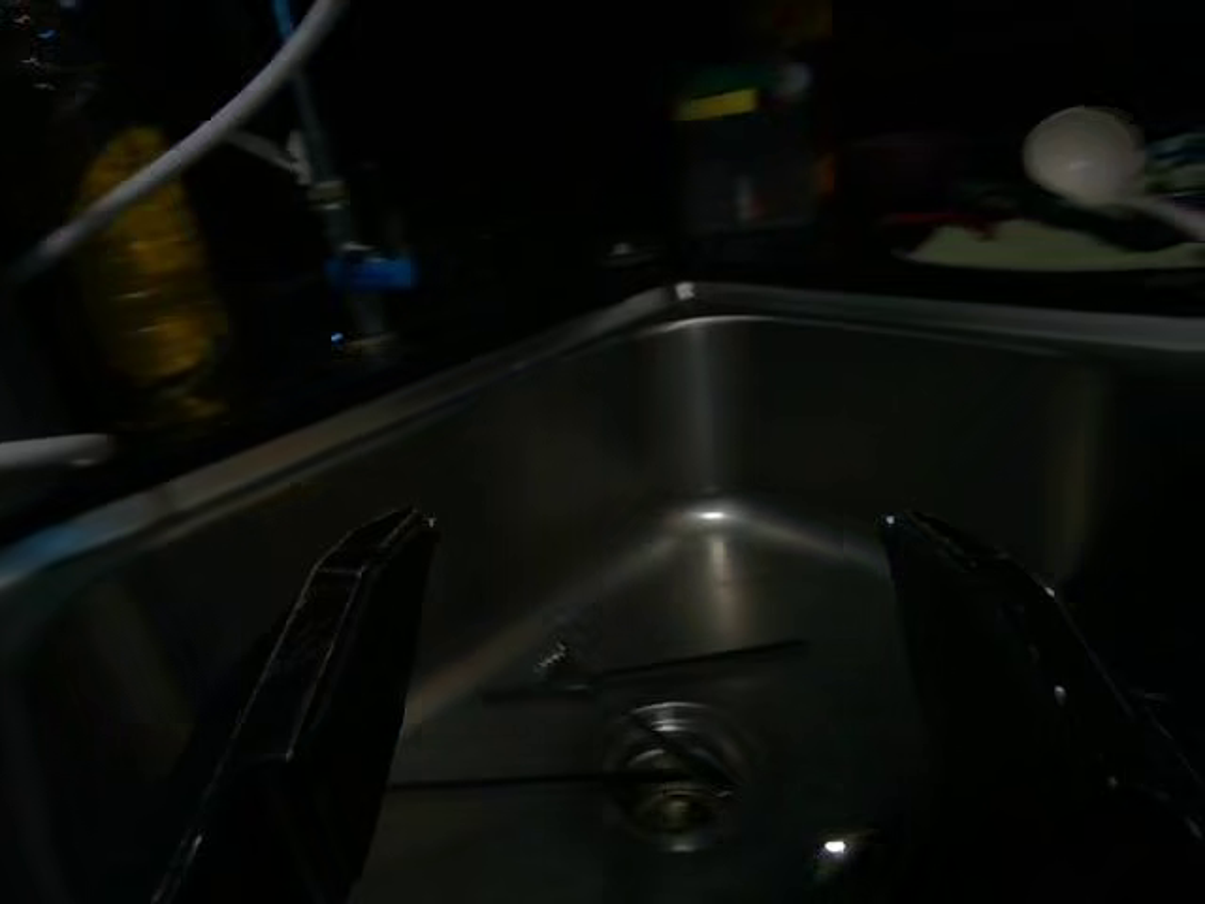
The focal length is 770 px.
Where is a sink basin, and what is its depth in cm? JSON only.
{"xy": [659, 481], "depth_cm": 62.2}
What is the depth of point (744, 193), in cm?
71.2
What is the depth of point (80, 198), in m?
0.418
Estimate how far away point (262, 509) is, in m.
0.433
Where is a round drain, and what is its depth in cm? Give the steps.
Position in the image: (688, 810)
Opposite edges: (677, 703), (677, 850)
Span in the image = 850 − 703 = 147 px
True span ≈ 9.4 cm
Distance from the camera = focal length × true span / span in the image = 770 × 9.4 / 147 = 49.2 cm
